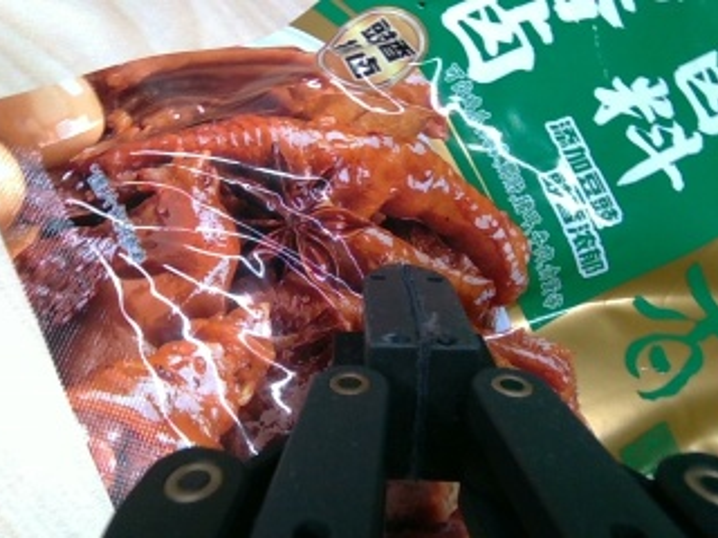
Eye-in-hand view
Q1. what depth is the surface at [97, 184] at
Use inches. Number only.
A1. 4.5

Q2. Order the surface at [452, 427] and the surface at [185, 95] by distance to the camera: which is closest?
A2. surface at [452, 427]

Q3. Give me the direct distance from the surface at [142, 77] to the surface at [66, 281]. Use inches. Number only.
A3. 2.2

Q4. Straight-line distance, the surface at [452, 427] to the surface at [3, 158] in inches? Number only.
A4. 4.7

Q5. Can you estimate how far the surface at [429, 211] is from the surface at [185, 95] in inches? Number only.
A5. 2.8

